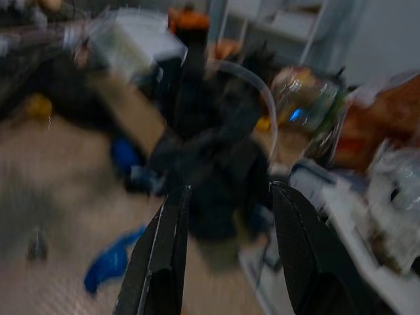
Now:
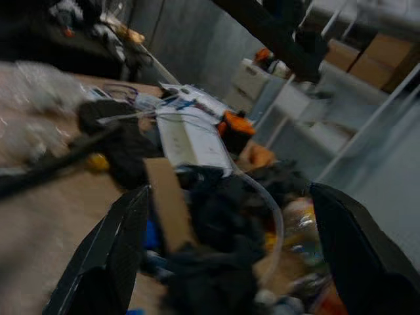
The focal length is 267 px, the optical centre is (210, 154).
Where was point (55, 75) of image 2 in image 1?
out of view
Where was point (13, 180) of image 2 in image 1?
out of view
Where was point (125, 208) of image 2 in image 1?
on the gripper
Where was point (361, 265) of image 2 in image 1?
on the gripper
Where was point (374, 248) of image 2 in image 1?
on the gripper
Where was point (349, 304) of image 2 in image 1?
on the gripper
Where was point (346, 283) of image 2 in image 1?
on the gripper
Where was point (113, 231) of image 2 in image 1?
on the gripper
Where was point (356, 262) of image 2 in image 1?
on the gripper
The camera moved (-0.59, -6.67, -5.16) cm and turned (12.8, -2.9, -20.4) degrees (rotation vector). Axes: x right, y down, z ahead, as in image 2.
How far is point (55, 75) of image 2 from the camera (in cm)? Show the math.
Match in image 1: out of view, so can't triangulate
Depth: about 50.5 cm
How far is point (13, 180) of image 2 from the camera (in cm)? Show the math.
Match in image 1: out of view, so can't triangulate
Depth: about 33.6 cm
